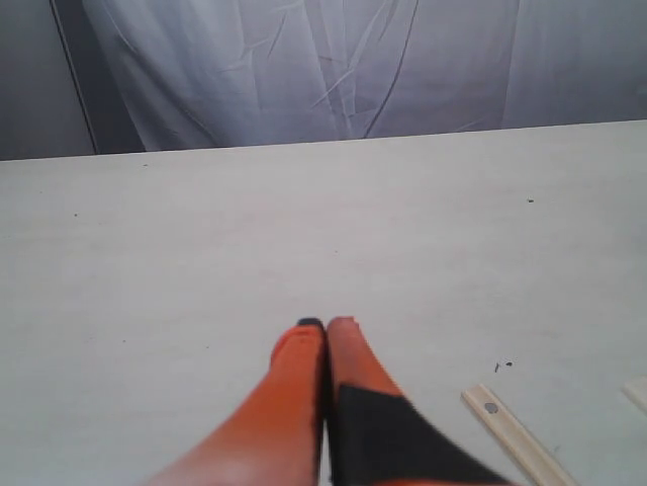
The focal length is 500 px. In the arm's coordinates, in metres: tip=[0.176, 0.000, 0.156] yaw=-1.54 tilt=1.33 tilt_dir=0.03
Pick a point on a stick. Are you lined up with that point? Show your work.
Stick: at (524, 448)
Where the gripper would land if lowered vertically: below the picture
Gap right in the picture ≈ 0.113 m
Gap up in the picture ≈ 0.087 m
Picture right, in the arm's axes = (cos(yaw), sin(yaw)) = (cos(-1.54), sin(-1.54)) = (0.031, -1.000)
Picture up, in the arm's axes = (-sin(yaw), cos(yaw)) = (1.000, 0.031)
Move = gap right * picture right + gap up * picture up = 0.113 * (0.031, -1.000) + 0.087 * (1.000, 0.031) = (0.091, -0.110) m
Target = tip + move = (0.176, 0.000) + (0.091, -0.110) = (0.267, -0.110) m
Distance to move = sqrt(0.091^2 + (-0.110)^2) = 0.143 m
Lined up (within 0.02 m)? 0.143 >= 0.02, so no
